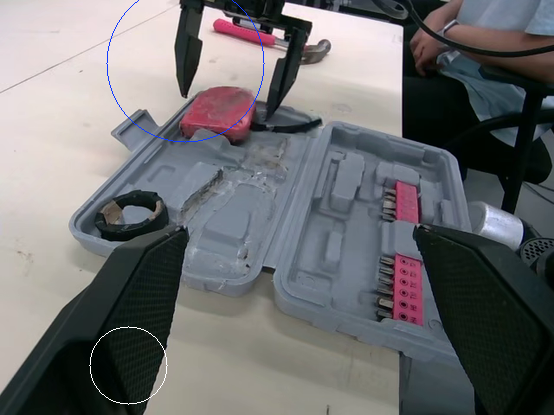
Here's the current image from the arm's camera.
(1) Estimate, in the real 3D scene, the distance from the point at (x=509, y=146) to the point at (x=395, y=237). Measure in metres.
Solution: ~0.860 meters
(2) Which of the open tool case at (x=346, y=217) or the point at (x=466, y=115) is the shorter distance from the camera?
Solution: the open tool case at (x=346, y=217)
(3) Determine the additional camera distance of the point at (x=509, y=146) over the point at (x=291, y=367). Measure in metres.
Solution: ~0.693 meters
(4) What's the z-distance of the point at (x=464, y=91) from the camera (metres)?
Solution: ~0.869 meters
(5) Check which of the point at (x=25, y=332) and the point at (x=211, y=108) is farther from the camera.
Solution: the point at (x=211, y=108)
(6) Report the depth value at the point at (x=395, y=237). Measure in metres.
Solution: ~0.222 meters
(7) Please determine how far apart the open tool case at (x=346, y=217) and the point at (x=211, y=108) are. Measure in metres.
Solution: ~0.155 meters
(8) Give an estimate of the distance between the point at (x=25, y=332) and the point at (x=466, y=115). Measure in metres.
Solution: ~0.990 meters
